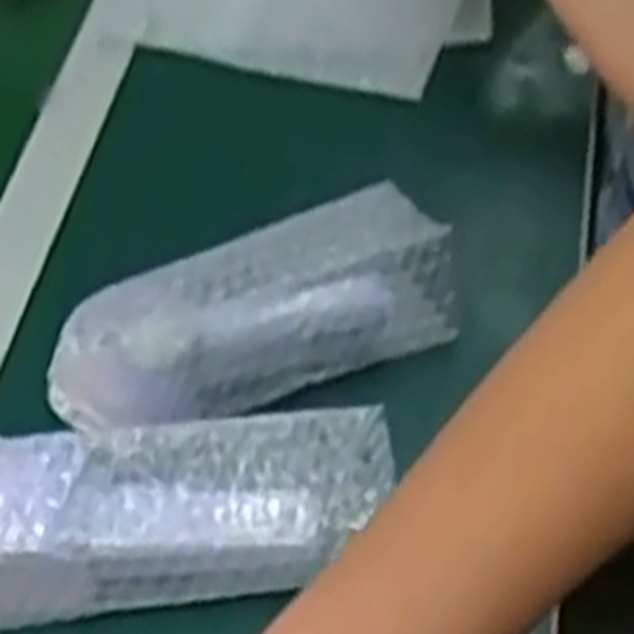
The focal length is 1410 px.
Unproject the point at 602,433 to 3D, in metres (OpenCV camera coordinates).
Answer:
(0.075, 0.031, 0.371)

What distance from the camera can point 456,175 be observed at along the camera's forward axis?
92.6cm

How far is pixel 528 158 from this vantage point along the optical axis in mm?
928

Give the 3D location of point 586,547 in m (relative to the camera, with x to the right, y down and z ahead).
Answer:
(0.073, 0.062, 0.378)

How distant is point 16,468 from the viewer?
23.82 inches

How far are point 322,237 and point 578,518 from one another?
351 millimetres

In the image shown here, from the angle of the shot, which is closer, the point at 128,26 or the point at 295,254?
the point at 295,254

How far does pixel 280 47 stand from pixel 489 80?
0.148 m

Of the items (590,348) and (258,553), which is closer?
(590,348)

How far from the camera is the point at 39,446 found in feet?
2.008

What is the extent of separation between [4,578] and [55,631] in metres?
0.037

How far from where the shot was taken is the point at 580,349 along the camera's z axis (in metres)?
0.370

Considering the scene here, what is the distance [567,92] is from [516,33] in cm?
5.5

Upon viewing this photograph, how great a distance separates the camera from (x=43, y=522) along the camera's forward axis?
0.588 metres

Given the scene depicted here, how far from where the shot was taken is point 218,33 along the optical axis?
929mm

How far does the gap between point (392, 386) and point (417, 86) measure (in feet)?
0.941

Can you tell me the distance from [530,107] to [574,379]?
0.590 m

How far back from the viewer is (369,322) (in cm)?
71.3

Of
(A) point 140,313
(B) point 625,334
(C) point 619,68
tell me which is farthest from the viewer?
(C) point 619,68

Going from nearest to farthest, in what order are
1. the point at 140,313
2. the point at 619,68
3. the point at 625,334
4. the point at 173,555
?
the point at 625,334, the point at 173,555, the point at 140,313, the point at 619,68

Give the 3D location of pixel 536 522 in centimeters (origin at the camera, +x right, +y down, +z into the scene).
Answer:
(5.9, 5.5, 37.6)

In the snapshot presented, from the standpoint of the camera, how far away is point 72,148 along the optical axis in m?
0.878

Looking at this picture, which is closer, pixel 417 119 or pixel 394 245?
pixel 394 245
